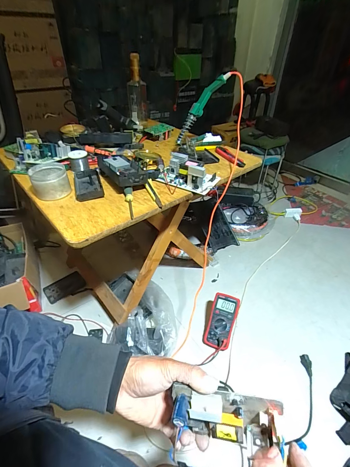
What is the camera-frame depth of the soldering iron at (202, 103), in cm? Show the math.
Edges: (228, 72), (176, 143)
Real span across the view ~ 27.2 cm
Span in pixels = sqrt((228 - 176)**2 + (143 - 72)**2) = 88 px
Focal length ~ 240 px
Distance from the camera = focal length * real span / span in pixels = 240 * 27.2 / 88 = 74.2 cm
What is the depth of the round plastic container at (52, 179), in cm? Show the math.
Edges: (44, 163), (54, 200)
Real span across the view ~ 9.6 cm
Span in pixels = sqrt((54 - 44)**2 + (200 - 163)**2) = 38 px
Distance from the camera = focal length * real span / span in pixels = 240 * 9.6 / 38 = 60.6 cm
